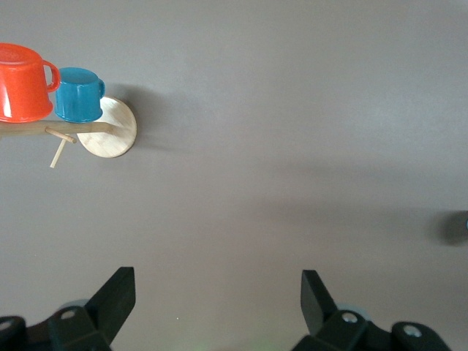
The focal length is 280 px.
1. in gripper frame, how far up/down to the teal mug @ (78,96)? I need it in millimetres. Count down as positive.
-169
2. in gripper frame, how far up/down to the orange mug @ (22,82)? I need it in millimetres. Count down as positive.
-158
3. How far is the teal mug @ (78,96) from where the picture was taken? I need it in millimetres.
452
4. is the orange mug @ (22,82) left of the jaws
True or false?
true
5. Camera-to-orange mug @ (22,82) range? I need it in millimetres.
324
